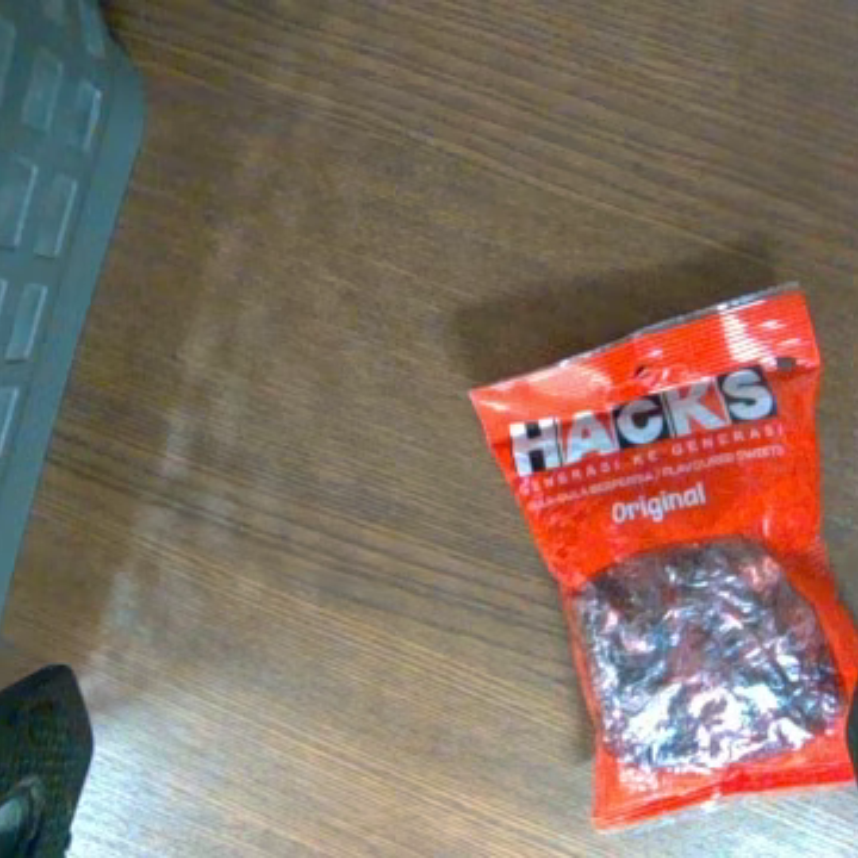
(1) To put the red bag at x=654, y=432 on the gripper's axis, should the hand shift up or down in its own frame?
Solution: Down
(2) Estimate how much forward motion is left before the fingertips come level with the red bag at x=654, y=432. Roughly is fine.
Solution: About 16 cm
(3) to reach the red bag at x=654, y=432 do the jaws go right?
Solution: Yes
